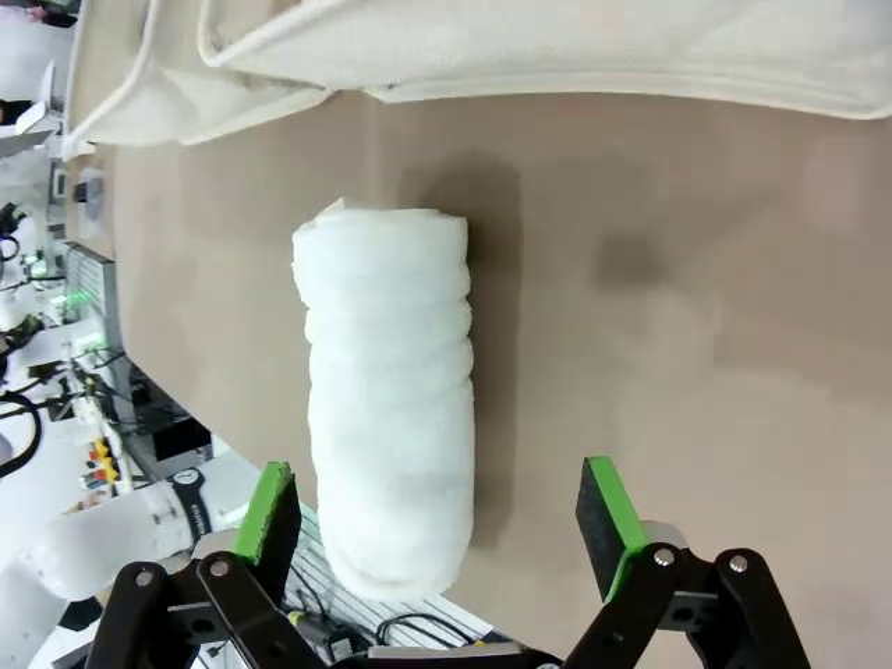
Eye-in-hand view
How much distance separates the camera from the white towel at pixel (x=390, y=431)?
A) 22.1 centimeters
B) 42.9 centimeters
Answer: A)
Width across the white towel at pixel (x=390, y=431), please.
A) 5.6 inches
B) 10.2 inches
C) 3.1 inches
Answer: C)
